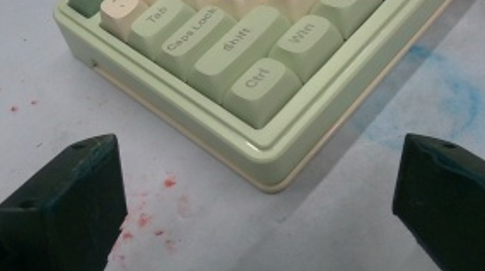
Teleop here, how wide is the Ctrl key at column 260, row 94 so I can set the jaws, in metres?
0.022 metres.
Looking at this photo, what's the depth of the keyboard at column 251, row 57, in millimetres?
131 millimetres.
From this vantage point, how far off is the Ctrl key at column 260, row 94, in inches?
4.7 inches.
